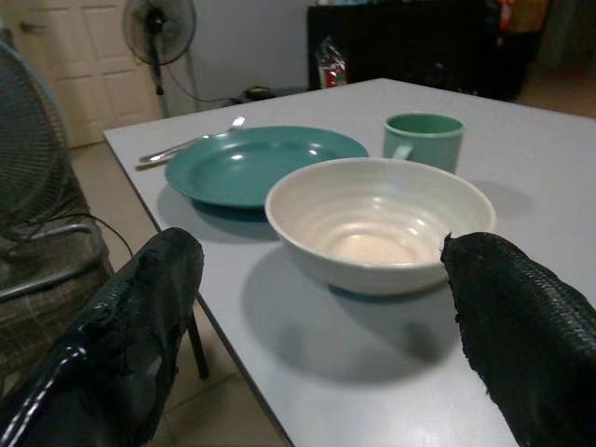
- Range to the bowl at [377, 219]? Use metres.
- 0.317 m
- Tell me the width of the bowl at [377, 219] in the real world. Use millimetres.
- 147 mm
